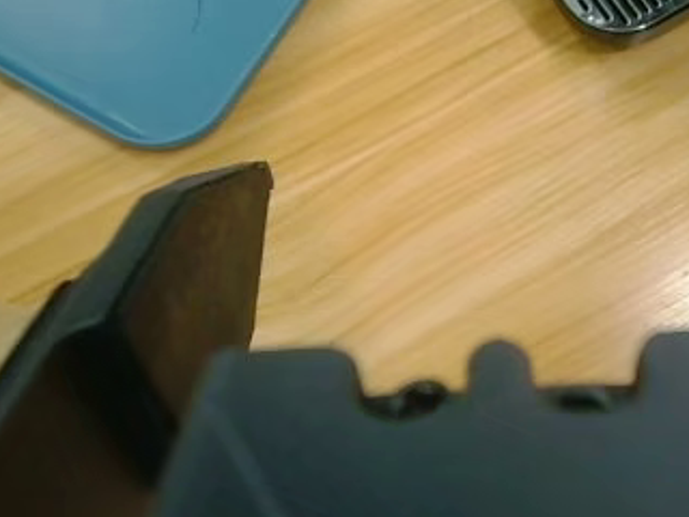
Prompt: How far away from the viewer does the surface at 67,95 sit?
Response: I'd say 342 mm.

Prompt: Distance of the surface at 31,33 from the lens?
Response: 352 mm from the camera.

Prompt: Is the surface at 375,477 less than 34 mm out from the lens? Yes or no?
Response: No

Prompt: I need to know: is the surface at 466,14 over 590 mm from the camera? Yes or no?
Response: No

Prompt: how far away is the surface at 599,57 from the camera in this shot
Response: That's 297 mm.

Prompt: Tell me the distance between the camera and the surface at 29,147.
Response: I'd estimate 342 mm.

